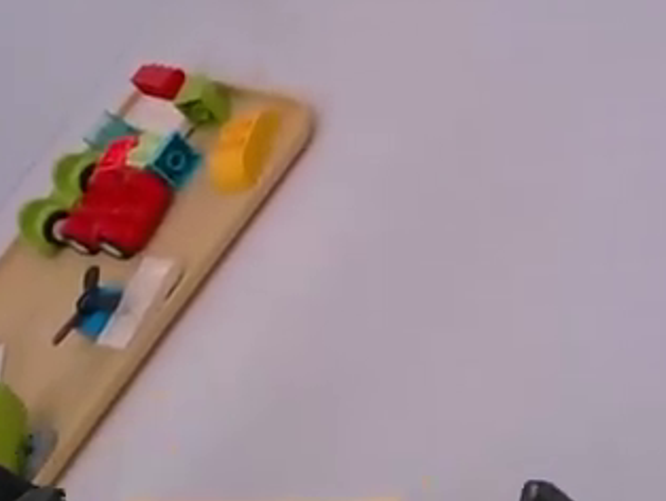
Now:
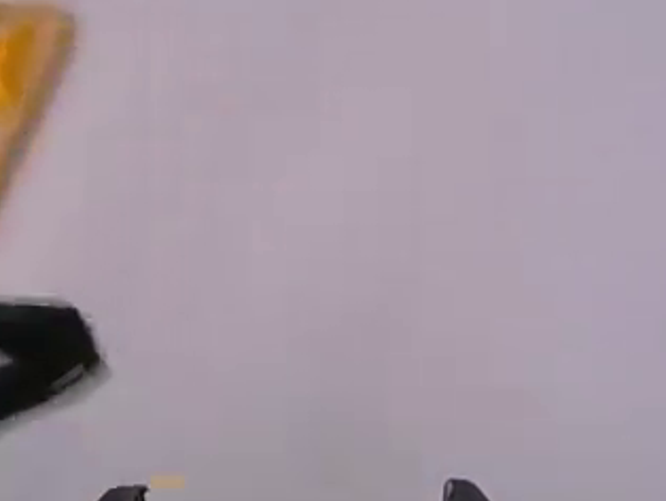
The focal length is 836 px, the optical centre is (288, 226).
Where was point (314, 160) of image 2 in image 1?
[548, 299]
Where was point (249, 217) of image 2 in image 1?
[470, 340]
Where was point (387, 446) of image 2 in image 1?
out of view
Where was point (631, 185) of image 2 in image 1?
out of view
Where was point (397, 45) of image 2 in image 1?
[654, 204]
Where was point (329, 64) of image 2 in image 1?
[577, 208]
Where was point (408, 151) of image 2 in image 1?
[652, 311]
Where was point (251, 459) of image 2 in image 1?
out of view
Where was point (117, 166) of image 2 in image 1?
[341, 261]
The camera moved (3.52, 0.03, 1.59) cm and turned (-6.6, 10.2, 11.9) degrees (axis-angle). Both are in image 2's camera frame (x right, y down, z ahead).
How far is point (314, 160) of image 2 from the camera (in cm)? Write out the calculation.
In image 1: (548, 299)
Lens distortion: small
Corrected for the turn = (548, 299) rotated by (6.6, -10.2, -11.9) degrees = (392, 164)
Parallax in x = 392 − 314 = 78 px
Pixels from centre = 392 − 288 = 104 px
Depth = (focal length × move right − pixels from centre × move ahead) ÷ parallax = (836 × 3.52 − 104 × 1.59) ÷ 78 = (2942.72 − 165.36) ÷ 78 = 2777.36 ÷ 78 = 35.6 cm
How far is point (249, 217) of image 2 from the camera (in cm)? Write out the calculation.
In image 1: (470, 340)
Lens distortion: small
Corrected for the turn = (470, 340) rotated by (6.6, -10.2, -11.9) degrees = (328, 218)
Parallax in x = 328 − 249 = 79 px
Pixels from centre = 328 − 288 = 40 px
Depth = (focal length × move right − pixels from centre × move ahead) ÷ parallax = (836 × 3.52 − 40 × 1.59) ÷ 79 = (2942.72 − 63.6) ÷ 79 = 2879.12 ÷ 79 = 36.4 cm
